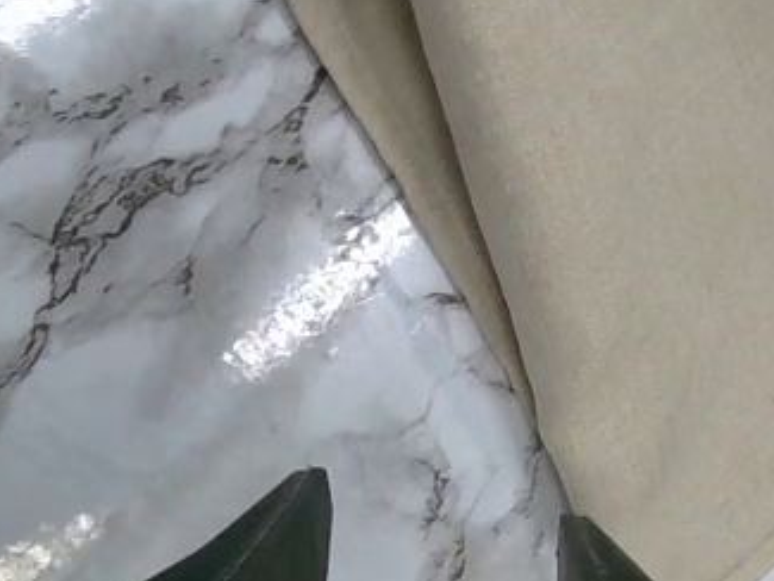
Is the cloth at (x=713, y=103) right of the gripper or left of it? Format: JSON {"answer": "right"}
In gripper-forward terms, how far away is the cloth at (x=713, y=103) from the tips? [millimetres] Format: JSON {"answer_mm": 142}
